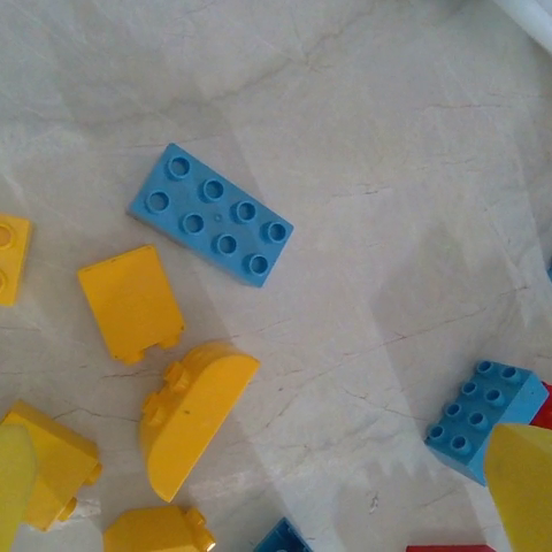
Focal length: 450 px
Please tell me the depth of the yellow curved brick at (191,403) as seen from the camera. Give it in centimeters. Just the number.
17.1
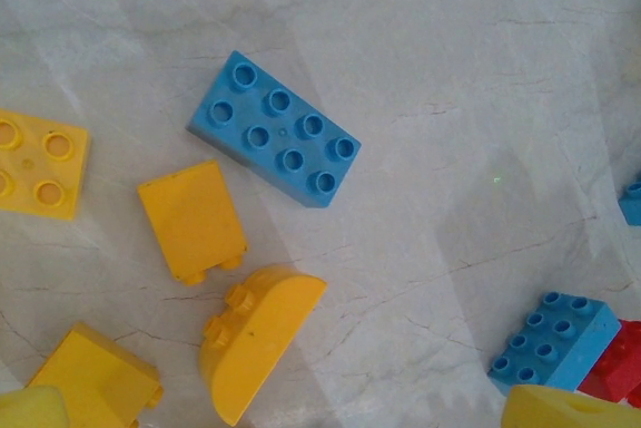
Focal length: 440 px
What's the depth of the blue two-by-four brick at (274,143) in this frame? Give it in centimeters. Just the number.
16.9
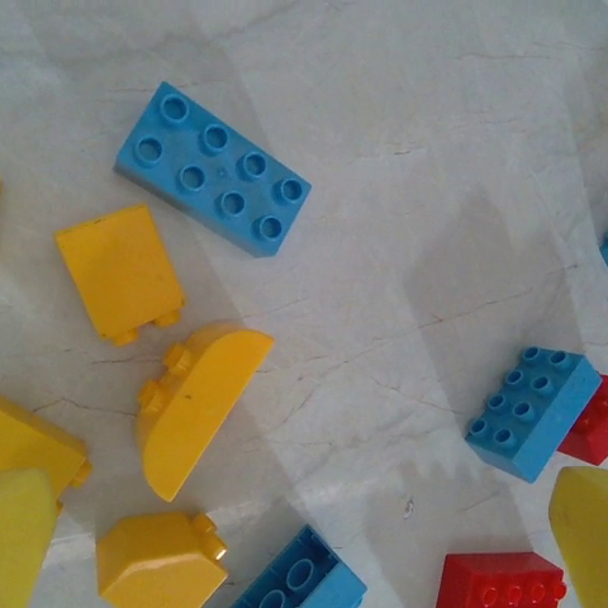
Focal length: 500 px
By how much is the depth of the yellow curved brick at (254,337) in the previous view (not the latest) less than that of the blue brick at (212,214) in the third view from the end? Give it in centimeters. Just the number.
2.6
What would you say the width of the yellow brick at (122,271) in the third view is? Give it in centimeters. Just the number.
3.1
